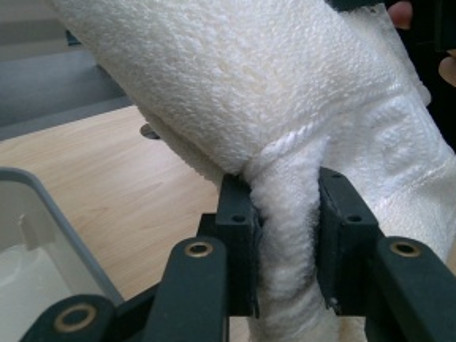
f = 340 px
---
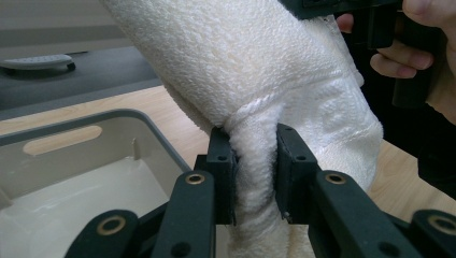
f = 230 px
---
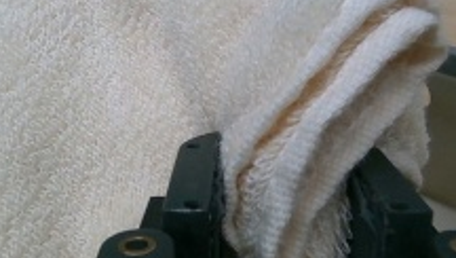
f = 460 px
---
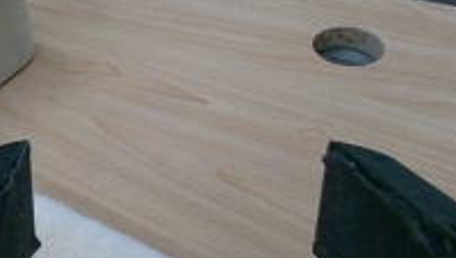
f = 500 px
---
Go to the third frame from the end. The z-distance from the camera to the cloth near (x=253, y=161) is 0.088 m.
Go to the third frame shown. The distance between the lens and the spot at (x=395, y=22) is 0.077 m.
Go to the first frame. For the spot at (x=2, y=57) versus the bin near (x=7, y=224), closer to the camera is the bin near (x=7, y=224).
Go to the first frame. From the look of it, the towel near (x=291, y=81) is 0.094 m from the camera.
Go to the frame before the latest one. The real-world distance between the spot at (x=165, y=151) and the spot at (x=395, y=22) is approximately 0.051 m.
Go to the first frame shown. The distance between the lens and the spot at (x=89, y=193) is 0.402 m.
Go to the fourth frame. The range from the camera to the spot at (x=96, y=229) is 0.203 m.
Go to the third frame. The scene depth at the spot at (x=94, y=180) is 0.102 m.
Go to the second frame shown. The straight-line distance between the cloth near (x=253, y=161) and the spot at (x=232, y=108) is 0.022 m.
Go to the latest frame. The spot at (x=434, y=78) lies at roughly 0.361 m from the camera.
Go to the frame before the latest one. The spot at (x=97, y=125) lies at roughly 0.104 m from the camera.
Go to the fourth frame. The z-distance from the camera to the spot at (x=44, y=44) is 0.389 m.
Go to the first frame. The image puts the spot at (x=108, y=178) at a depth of 0.426 m.
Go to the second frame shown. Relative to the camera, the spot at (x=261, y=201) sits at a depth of 0.088 m.
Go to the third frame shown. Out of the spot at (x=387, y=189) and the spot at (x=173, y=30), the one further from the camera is the spot at (x=173, y=30).
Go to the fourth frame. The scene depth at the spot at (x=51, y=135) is 0.313 m.
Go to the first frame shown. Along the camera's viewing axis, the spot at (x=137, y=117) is 0.543 m out.
